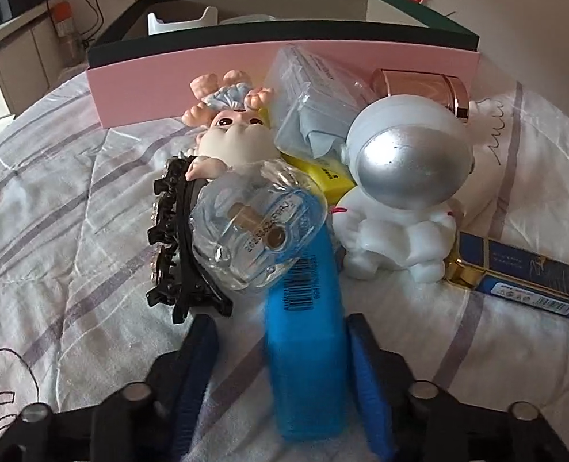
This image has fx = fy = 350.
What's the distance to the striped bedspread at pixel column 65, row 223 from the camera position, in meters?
0.152 m.
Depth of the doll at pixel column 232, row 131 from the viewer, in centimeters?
15.1 cm.
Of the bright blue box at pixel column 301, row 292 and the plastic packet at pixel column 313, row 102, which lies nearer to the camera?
The bright blue box.
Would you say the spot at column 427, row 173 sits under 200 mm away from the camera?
Yes.
